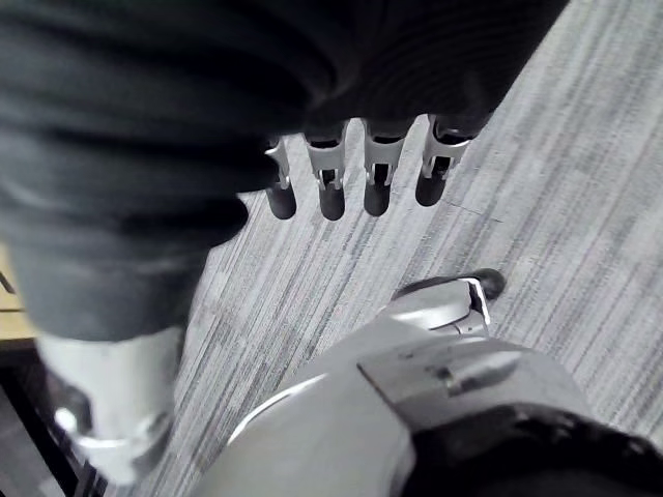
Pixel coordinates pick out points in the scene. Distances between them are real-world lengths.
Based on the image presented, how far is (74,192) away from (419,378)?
12.5cm

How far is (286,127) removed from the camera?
0.199 feet

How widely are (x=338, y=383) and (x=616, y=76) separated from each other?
0.69m

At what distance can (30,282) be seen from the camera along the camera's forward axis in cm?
5.6

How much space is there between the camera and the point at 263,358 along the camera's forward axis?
75.2 cm

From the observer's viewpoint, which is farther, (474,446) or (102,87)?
(474,446)

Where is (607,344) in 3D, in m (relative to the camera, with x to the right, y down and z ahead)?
(0.432, 0.127, 0.471)

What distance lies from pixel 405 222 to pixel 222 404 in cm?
63.7

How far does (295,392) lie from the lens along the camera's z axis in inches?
5.67

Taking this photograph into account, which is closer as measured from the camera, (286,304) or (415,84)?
(415,84)

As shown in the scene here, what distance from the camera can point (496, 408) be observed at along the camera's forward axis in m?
0.10

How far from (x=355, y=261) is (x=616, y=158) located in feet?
1.52

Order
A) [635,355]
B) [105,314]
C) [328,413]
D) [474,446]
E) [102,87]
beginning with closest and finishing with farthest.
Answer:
[102,87] < [105,314] < [474,446] < [328,413] < [635,355]

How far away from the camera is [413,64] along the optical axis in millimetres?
64

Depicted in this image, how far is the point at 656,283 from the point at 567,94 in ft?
1.10

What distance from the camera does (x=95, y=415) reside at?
0.07 meters

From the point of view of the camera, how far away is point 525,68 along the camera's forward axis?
1.817 feet

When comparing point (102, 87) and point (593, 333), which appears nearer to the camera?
point (102, 87)

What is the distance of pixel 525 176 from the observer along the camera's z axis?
1.785 ft

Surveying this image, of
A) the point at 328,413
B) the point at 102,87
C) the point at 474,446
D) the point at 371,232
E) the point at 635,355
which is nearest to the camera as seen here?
the point at 102,87

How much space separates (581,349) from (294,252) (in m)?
0.56

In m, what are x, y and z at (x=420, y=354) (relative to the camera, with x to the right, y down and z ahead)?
(0.048, 0.047, 0.156)

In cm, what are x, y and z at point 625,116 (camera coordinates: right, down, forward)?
(48.8, -23.3, 49.5)
